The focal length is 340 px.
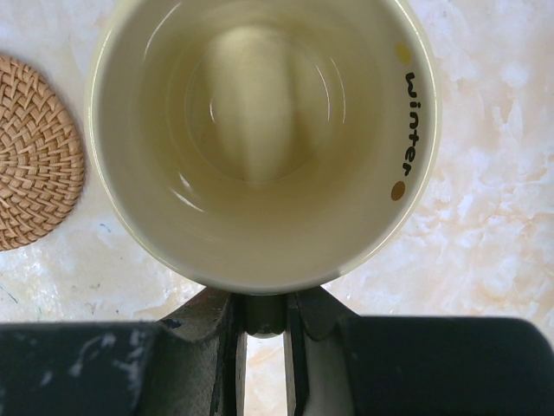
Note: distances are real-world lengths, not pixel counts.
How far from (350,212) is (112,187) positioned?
0.069 meters

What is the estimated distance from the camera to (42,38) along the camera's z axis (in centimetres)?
16.3

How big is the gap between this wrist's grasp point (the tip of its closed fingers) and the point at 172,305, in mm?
82

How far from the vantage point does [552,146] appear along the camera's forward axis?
0.673ft

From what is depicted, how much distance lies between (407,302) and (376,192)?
0.139m

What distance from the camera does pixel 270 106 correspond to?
0.146 meters

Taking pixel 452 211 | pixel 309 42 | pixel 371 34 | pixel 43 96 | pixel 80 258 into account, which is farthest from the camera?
pixel 452 211

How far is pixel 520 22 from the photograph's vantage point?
0.189 m

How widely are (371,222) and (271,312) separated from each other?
43 mm

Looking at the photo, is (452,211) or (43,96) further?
(452,211)

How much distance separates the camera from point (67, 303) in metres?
0.189

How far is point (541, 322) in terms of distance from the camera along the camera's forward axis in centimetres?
22.8

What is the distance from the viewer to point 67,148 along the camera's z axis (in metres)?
0.170

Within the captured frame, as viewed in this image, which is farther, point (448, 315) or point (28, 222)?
point (448, 315)

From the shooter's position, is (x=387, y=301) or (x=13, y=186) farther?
(x=387, y=301)

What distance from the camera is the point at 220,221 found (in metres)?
0.120

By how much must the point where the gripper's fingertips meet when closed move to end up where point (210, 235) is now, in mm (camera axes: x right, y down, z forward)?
(-18, -12, -38)

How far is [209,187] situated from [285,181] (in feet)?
0.110

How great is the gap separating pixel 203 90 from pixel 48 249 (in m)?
0.125

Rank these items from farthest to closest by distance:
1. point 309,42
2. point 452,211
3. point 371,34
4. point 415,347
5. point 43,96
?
point 452,211
point 43,96
point 309,42
point 371,34
point 415,347

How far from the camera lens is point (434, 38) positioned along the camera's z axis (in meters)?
0.185

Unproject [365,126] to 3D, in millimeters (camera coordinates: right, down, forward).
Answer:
(31, -29, 117)

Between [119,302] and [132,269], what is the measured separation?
0.82 inches

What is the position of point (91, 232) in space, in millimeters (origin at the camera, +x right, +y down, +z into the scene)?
(-101, 12, 183)

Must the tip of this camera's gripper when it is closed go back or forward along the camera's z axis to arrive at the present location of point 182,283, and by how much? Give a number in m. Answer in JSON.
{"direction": "forward", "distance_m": 0.046}

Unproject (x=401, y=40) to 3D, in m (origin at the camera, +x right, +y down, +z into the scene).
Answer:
(0.032, -0.044, 0.086)

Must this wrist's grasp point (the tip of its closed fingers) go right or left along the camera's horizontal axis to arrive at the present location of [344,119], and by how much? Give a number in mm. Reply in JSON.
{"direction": "right", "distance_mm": 30}
